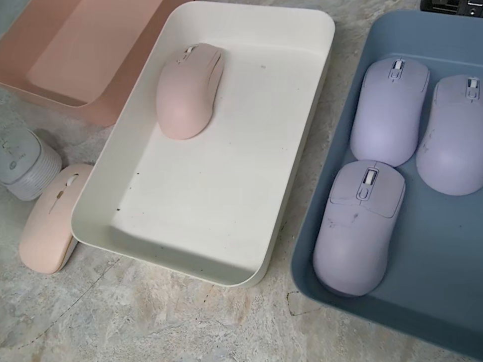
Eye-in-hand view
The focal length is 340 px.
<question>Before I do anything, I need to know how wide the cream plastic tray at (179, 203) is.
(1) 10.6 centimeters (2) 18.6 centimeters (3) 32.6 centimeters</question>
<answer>2</answer>
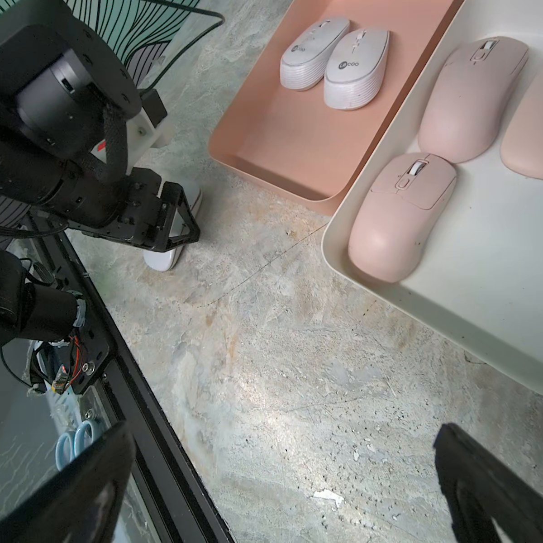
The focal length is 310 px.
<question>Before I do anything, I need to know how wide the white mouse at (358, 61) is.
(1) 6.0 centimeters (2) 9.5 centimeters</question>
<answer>1</answer>
